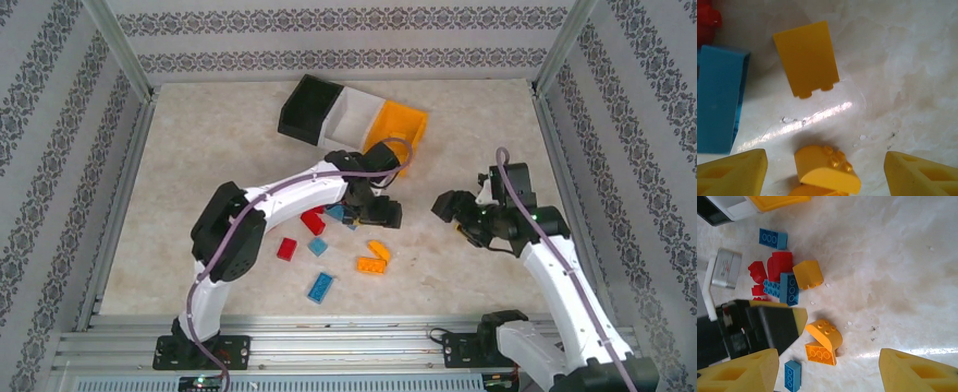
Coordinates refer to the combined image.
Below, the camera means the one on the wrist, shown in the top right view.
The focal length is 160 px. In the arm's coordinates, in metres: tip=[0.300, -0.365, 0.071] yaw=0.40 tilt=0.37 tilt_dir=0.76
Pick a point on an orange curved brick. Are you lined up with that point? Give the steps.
Orange curved brick: pixel (827, 175)
Going straight down, the gripper lands at: (804, 119)
Error right in the picture ~ 0.010 m
Error up in the picture ~ -0.039 m
Picture right, in the arm's axes = (cos(yaw), sin(yaw)) = (cos(0.40), sin(0.40)) = (0.921, 0.389)
Picture up, in the arm's axes = (-sin(yaw), cos(yaw)) = (-0.389, 0.921)
Move = error right * picture right + error up * picture up = 0.010 * (0.921, 0.389) + (-0.039) * (-0.389, 0.921) = (0.024, -0.032) m
New position = tip + move = (0.300, -0.365) + (0.024, -0.032) = (0.324, -0.397) m
Length of the move = sqrt(0.024**2 + (-0.032)**2) = 0.040 m
Lined up (within 0.02 m)? 0.040 >= 0.02, so no
